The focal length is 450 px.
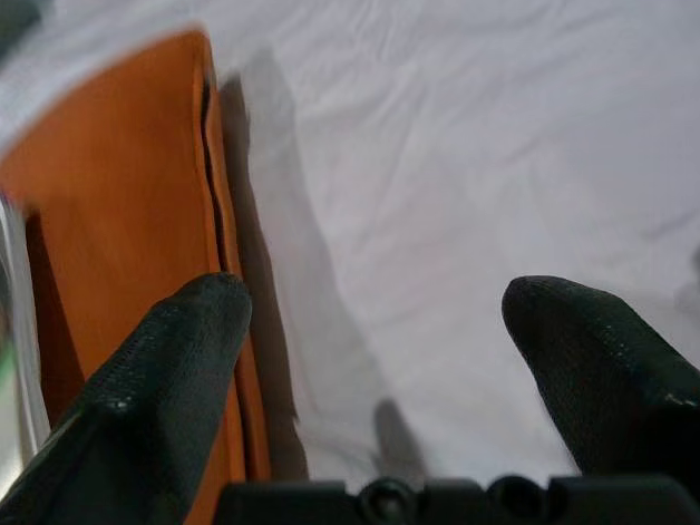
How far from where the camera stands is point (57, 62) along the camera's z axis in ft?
1.740

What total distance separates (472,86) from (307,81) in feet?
0.372

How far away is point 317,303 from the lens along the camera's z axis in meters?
0.211

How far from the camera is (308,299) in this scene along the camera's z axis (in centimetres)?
21.5

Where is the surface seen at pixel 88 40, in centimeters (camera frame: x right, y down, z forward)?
(-29.4, -24.9, 50.4)

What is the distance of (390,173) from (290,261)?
67 mm

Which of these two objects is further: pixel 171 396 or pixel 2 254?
pixel 2 254

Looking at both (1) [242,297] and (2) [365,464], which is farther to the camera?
(2) [365,464]

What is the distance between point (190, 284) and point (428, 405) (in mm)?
106

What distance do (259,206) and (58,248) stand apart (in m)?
0.100

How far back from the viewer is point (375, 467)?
0.552 ft

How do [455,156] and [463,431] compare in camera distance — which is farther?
[455,156]

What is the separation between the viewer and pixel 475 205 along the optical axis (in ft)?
0.596

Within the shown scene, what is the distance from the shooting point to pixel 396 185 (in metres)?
0.209

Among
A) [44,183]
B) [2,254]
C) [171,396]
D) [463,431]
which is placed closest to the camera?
[171,396]

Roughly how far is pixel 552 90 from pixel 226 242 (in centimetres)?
16.7

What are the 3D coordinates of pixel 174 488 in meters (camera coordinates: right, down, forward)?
(-0.025, 0.033, 0.065)

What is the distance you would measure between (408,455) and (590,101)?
0.147 metres

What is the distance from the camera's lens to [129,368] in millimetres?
64

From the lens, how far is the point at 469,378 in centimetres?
15.9

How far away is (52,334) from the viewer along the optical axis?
18.2cm

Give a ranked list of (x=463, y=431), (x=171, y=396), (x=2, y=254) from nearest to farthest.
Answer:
(x=171, y=396)
(x=463, y=431)
(x=2, y=254)

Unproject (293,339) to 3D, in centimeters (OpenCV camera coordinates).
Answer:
(-2.6, 3.6, 21.2)
